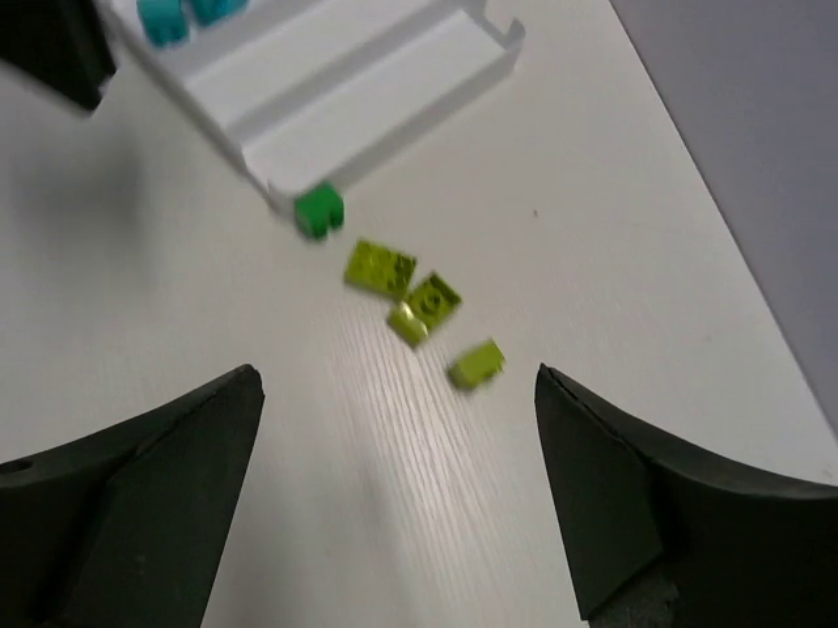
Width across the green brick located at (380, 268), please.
4.5 cm.
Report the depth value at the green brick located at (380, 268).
37.3 cm.
